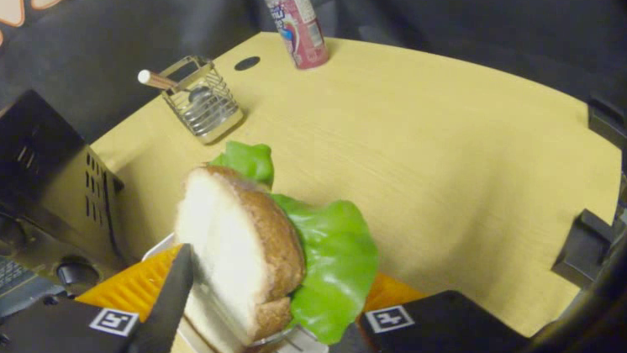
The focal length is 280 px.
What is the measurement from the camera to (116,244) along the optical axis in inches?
8.33

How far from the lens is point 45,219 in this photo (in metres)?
0.119

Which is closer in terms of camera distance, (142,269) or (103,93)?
(142,269)

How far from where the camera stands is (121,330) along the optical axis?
0.051 m

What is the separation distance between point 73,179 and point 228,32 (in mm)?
558

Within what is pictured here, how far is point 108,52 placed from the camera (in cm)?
40.0

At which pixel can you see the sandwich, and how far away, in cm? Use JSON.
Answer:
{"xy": [247, 255], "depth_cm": 8.8}

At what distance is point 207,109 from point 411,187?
25.3cm

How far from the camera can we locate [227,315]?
10.1 cm

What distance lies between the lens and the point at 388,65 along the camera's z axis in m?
0.345

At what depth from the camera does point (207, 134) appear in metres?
0.319

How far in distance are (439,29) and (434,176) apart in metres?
0.619

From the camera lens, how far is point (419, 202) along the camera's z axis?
20.9 centimetres

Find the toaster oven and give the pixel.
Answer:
[16, 221]

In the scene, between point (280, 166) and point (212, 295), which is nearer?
point (212, 295)

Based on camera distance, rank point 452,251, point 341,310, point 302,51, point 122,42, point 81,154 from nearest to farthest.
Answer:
1. point 341,310
2. point 452,251
3. point 81,154
4. point 302,51
5. point 122,42

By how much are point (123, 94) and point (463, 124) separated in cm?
63.7

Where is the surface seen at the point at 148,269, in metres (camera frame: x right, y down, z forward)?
(-0.068, 0.050, 0.099)

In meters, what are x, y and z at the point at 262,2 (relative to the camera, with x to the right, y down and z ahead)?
(-0.109, -0.514, 0.573)
